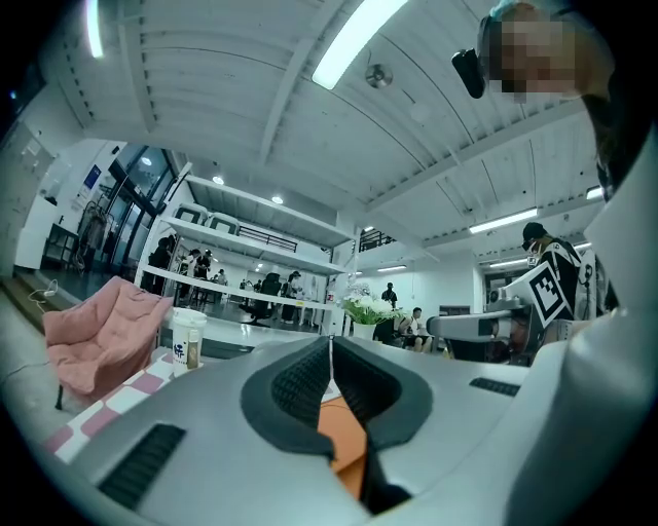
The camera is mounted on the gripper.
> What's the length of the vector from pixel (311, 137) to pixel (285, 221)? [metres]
1.1 metres
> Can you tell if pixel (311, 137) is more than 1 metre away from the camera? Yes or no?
yes
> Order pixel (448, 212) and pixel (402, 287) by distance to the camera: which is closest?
pixel (448, 212)
